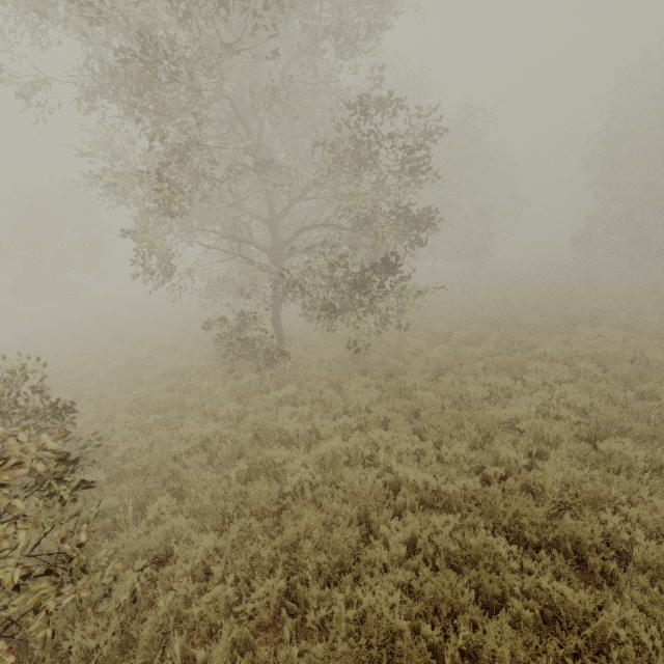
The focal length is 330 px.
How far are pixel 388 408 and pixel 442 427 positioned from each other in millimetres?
1350

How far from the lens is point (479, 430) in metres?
7.17

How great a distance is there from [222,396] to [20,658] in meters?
5.90

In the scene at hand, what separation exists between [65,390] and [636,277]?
109 feet

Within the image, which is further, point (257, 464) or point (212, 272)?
point (212, 272)

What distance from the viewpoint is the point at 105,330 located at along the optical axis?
19.6 meters

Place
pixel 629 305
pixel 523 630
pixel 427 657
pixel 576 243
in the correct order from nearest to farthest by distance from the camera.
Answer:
pixel 427 657 < pixel 523 630 < pixel 629 305 < pixel 576 243

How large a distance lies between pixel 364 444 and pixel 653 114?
1298 inches

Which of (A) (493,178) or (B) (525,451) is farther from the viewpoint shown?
(A) (493,178)

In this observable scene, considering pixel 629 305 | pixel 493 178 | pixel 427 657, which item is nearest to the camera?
pixel 427 657

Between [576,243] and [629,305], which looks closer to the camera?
[629,305]

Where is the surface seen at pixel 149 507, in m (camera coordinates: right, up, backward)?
(-3.08, -2.97, -5.61)

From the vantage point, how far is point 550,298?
17828mm

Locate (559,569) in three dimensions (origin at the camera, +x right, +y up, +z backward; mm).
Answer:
(2939, -3060, -4285)

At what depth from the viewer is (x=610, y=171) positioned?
2558 cm

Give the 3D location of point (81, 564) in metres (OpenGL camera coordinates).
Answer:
(-3.55, -3.30, -4.70)

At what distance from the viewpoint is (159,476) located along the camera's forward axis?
641cm

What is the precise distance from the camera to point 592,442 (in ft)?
22.5

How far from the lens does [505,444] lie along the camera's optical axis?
6703mm

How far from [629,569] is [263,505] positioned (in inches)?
197

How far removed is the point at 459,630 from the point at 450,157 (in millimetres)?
31787

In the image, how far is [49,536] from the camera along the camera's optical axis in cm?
527

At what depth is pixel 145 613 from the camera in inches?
166
